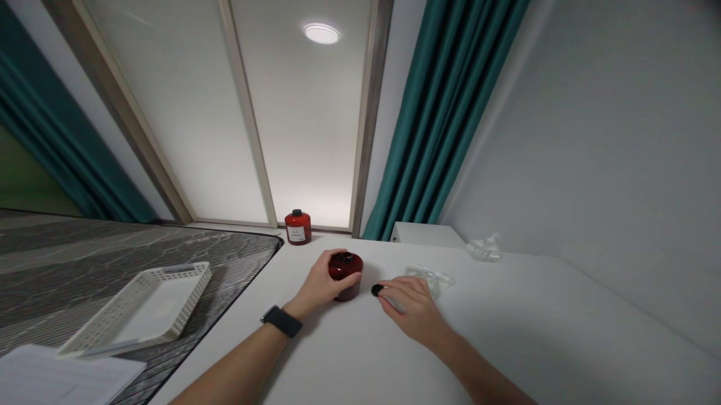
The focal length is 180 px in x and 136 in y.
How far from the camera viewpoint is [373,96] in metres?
0.987

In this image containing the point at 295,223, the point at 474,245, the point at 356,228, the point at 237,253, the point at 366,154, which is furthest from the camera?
the point at 356,228

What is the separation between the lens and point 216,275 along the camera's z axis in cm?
64.6

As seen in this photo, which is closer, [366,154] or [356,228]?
[366,154]

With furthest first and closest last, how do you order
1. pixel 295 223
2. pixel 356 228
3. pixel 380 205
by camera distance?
pixel 356 228 → pixel 380 205 → pixel 295 223

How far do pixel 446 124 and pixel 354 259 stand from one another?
40.51 inches

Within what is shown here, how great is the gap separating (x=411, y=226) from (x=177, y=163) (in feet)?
6.711

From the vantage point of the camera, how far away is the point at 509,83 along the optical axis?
95.6 centimetres

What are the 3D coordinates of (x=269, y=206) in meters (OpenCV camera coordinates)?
(-0.902, 0.018, 1.754)

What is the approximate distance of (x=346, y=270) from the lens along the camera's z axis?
1.152ft

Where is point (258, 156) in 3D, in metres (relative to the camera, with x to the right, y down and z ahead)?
(-0.807, -0.515, 1.407)

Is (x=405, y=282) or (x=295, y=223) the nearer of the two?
(x=405, y=282)

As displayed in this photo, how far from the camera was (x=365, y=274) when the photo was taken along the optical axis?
450 mm

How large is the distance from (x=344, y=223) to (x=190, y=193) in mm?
1533

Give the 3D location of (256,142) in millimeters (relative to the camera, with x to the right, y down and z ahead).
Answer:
(-773, -627, 1327)

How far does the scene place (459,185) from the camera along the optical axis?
1283 mm

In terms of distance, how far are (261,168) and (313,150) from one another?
49.2 cm

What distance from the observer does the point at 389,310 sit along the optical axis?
30.3 cm

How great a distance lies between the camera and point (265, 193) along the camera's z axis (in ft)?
5.377

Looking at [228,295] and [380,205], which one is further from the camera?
[380,205]

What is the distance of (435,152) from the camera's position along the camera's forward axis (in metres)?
1.027

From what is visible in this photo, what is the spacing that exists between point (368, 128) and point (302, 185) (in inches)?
31.41

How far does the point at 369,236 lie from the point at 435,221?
1.887ft
